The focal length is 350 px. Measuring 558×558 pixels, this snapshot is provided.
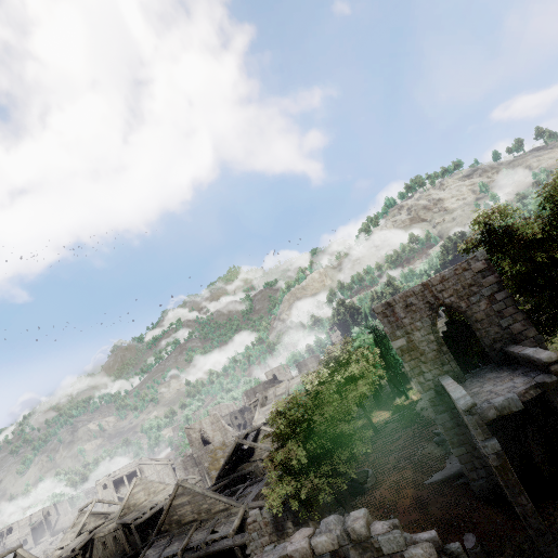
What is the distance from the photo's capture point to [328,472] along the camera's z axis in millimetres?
18248

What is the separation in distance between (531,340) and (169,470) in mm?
64543

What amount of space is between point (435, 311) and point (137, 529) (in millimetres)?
40893

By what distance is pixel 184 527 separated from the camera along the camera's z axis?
79.5ft

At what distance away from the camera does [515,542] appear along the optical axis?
13.2 meters

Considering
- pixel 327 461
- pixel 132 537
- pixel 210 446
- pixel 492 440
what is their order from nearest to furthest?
pixel 492 440
pixel 327 461
pixel 132 537
pixel 210 446

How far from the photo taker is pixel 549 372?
12275 mm

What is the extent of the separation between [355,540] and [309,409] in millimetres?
11910

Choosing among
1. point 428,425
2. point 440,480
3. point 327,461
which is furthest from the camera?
point 428,425

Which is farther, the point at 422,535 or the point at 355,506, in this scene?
the point at 355,506

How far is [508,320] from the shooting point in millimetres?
16818

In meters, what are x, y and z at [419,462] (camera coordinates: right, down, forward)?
(8.61, 11.36, 20.76)

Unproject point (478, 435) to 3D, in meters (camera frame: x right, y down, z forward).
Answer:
(6.74, 5.36, 11.59)

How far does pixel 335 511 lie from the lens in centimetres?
2051

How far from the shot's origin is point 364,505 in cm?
1896

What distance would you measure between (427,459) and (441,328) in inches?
976

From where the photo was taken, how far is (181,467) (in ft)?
188

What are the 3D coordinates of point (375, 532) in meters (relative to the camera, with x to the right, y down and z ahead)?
(2.26, 6.00, 7.80)

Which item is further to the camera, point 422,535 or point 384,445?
point 384,445

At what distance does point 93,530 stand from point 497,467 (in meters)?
45.9

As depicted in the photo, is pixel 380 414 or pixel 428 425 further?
pixel 380 414

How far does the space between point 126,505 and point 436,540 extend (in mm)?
42365

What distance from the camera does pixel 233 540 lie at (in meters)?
20.6
